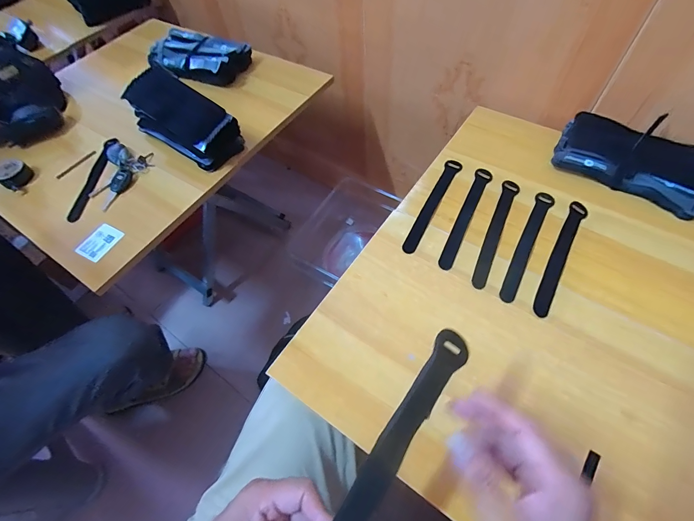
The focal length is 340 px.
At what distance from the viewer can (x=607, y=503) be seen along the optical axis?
12.75 inches

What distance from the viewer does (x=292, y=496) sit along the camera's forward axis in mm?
260

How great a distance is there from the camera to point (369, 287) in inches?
18.03

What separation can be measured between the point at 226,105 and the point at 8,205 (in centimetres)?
44.4

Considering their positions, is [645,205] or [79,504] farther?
[79,504]

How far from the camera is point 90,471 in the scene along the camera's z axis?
2.504 feet

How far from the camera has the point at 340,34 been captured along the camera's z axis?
2.445 ft

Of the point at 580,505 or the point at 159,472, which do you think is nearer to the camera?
the point at 580,505

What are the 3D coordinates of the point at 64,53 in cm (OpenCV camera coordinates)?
(-80.9, -59.5, 98.3)

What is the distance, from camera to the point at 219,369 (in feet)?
3.107

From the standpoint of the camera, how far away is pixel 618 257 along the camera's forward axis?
47.1cm

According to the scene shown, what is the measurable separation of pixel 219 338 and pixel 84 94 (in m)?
0.679

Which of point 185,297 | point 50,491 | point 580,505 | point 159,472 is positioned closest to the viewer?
point 580,505

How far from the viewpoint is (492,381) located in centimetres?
38.9

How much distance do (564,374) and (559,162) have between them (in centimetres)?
33.1

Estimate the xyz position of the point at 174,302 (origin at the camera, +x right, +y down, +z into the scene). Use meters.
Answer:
(-0.519, 0.126, 1.033)

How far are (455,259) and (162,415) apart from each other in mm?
836

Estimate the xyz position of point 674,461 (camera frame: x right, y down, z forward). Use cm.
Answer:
(32.0, 19.6, 33.5)

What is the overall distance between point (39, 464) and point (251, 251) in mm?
683

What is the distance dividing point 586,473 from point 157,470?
0.913 metres

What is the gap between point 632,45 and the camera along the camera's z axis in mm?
475

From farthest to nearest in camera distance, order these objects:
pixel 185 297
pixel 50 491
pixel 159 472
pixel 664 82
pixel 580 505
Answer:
1. pixel 185 297
2. pixel 159 472
3. pixel 50 491
4. pixel 664 82
5. pixel 580 505
